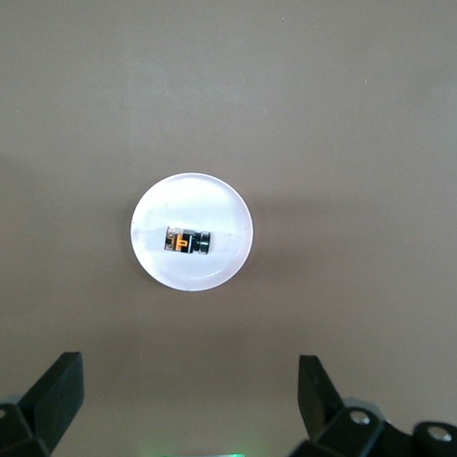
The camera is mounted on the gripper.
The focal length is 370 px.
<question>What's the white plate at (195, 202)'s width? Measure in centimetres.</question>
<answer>18.6cm</answer>
